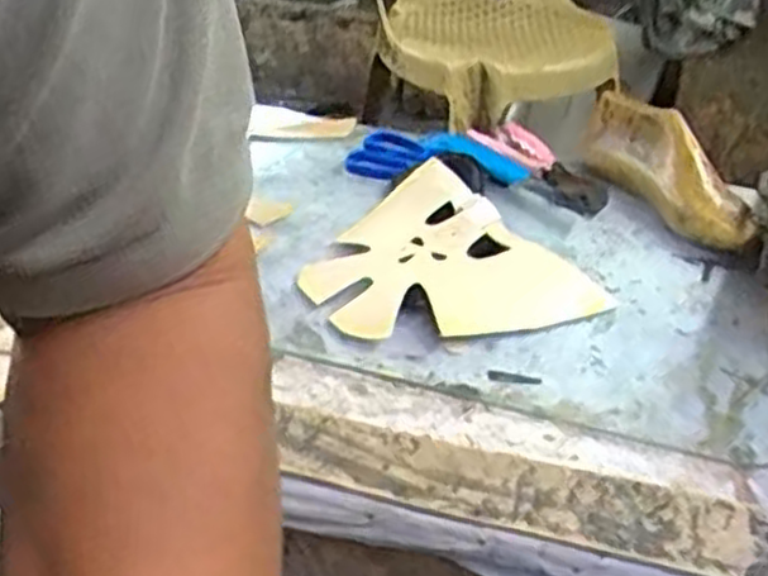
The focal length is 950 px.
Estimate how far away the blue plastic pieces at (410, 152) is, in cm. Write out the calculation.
Edge pixels: (343, 162), (531, 170)
Actual size ~ 18.9 cm
Size in pixels = sqrt((531 - 343)**2 + (170 - 162)**2) = 188 px
Depth = focal length * actual size / size in pixels = 950 * 18.9 / 188 = 95.5 cm
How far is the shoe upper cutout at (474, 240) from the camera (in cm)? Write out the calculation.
Edge pixels: (302, 292), (608, 292)
Actual size ~ 25.1 cm
Size in pixels = 608 - 302 = 306 px
Depth = focal length * actual size / size in pixels = 950 * 25.1 / 306 = 77.9 cm
